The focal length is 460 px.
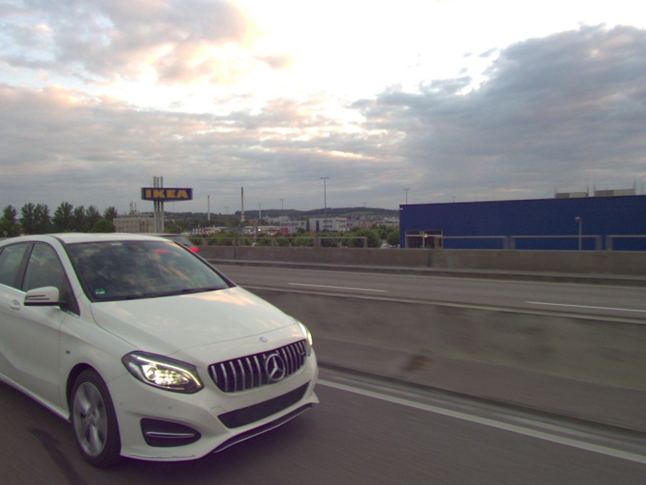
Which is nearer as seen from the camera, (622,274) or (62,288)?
(62,288)

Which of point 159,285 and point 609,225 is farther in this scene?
point 609,225

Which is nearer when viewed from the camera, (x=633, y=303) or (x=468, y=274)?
(x=633, y=303)

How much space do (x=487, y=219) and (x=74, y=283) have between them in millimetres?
49636

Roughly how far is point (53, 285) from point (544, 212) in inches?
1945

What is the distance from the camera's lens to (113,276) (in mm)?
5076

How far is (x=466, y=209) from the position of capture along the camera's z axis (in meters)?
51.5

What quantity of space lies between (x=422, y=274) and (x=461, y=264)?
1213mm

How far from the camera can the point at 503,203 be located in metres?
49.7

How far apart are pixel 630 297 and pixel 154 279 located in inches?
361

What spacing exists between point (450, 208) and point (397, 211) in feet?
19.5

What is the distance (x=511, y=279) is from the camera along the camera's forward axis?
13.4 metres

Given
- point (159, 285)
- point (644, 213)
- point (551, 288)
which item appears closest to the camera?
point (159, 285)

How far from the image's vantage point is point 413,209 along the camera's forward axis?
178ft

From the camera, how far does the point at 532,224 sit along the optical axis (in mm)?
48440

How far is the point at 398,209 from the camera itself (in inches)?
2168

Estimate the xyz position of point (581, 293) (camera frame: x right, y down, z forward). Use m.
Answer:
(5.46, 1.04, 10.49)

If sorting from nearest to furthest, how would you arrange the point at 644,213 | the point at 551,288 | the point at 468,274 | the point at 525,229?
the point at 551,288 → the point at 468,274 → the point at 644,213 → the point at 525,229

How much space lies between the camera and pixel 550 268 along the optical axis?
1340cm

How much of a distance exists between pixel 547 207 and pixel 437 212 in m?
10.6

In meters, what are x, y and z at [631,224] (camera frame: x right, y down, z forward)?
(27.52, -1.57, 44.60)

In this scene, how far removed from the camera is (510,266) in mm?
13950

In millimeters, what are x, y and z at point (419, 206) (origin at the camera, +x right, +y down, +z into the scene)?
(10831, -4019, 54038)
